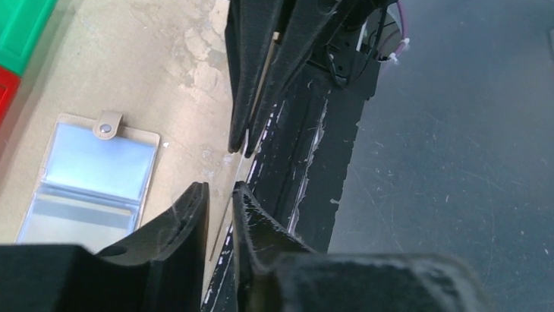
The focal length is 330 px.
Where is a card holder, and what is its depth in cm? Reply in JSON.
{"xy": [94, 176], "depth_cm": 32.4}
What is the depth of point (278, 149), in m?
0.381
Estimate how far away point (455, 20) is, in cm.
51.9
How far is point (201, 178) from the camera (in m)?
0.353
